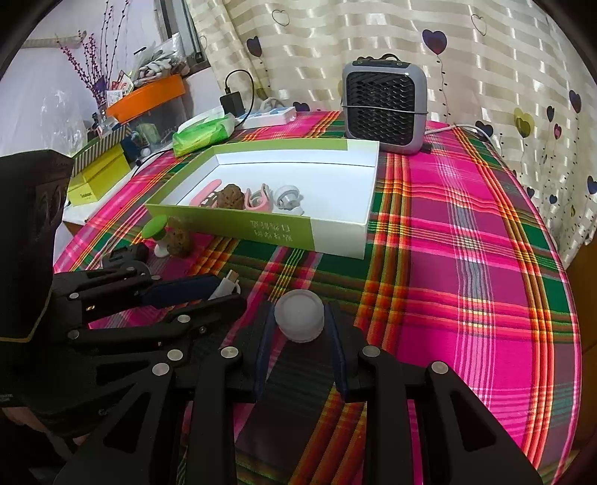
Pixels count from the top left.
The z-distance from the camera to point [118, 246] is 0.24m.
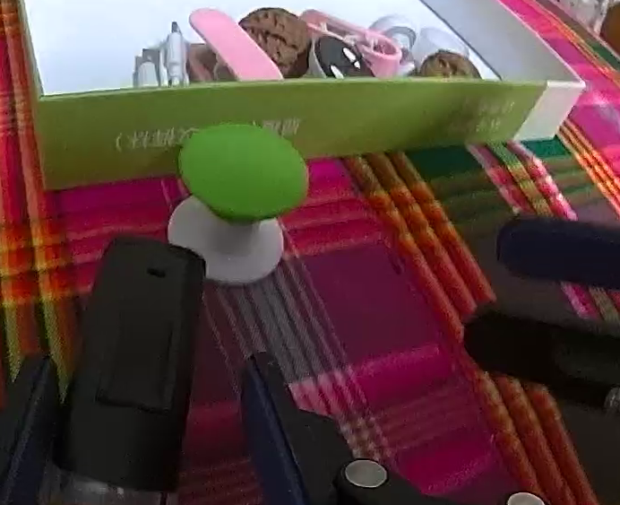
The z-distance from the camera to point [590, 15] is 0.85m.
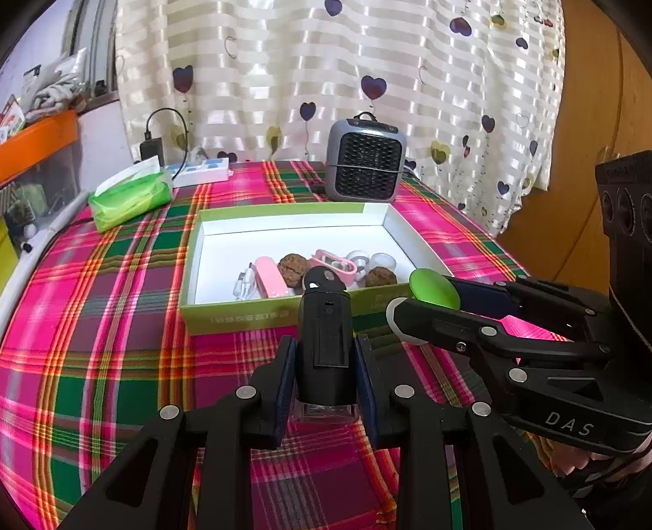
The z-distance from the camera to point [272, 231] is 0.30m.
